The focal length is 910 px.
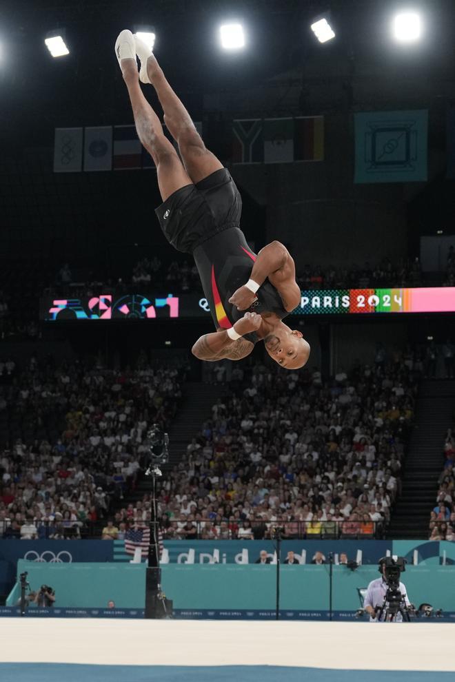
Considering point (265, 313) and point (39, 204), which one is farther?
point (39, 204)

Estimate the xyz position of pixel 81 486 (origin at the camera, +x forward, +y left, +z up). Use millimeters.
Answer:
(22750, 3681, -3647)

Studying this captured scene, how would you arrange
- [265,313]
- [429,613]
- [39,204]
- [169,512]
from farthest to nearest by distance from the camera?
1. [39,204]
2. [169,512]
3. [429,613]
4. [265,313]

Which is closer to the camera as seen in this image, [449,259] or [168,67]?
[168,67]

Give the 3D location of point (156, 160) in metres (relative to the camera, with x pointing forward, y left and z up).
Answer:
(8.23, 0.64, 1.64)

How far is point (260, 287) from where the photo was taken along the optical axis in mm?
7266

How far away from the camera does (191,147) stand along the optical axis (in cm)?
802

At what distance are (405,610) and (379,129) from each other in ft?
46.3

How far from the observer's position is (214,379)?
108 feet

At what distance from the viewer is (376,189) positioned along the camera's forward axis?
3109 cm

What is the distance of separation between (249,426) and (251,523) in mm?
6261

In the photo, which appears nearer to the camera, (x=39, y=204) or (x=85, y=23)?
(x=85, y=23)

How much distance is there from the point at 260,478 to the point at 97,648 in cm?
1608

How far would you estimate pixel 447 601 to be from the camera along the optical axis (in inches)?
638

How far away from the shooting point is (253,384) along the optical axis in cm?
2803

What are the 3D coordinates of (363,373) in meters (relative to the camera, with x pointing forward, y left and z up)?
(27.66, -4.16, -0.98)

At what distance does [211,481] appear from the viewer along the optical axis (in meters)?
22.5

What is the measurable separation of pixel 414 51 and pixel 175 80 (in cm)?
644

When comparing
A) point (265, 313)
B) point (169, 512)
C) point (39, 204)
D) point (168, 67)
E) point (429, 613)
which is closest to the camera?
point (265, 313)

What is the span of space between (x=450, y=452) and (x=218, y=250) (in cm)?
1662

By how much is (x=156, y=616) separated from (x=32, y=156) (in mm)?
23695

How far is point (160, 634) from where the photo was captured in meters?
6.89

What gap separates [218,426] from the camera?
84.2ft
